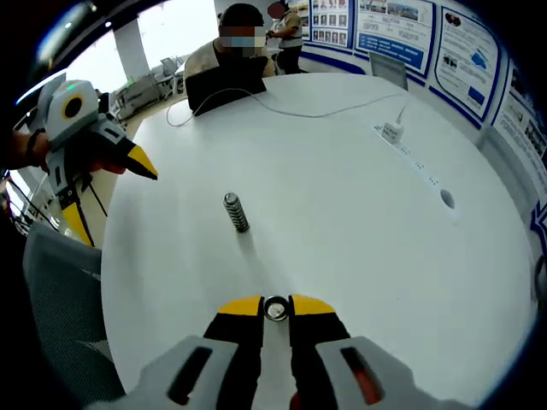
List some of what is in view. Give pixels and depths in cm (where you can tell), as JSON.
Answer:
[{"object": "spring", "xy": [237, 211], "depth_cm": 17.0}, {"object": "seated person", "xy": [232, 60]}]

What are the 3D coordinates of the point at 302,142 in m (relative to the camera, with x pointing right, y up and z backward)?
(0.045, 0.121, -0.294)

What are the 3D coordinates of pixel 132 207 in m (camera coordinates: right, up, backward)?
(-0.249, 0.008, -0.238)

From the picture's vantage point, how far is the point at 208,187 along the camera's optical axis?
0.811ft

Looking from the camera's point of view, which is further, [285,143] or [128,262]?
[285,143]

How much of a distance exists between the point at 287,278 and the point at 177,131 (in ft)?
1.35

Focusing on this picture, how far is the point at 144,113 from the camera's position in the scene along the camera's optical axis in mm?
2619

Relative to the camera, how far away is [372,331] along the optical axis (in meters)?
0.13

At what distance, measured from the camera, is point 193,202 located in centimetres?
23.3

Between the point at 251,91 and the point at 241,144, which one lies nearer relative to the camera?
the point at 241,144

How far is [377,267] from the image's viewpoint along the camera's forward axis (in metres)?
0.17

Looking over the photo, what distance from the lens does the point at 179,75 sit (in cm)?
129.2

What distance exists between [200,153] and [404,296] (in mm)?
379

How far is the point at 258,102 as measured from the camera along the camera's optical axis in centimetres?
40.5

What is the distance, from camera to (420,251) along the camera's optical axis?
17.4 cm

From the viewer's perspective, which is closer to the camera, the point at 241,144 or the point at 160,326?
the point at 160,326

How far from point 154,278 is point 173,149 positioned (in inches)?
10.32

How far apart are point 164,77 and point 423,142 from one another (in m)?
4.52
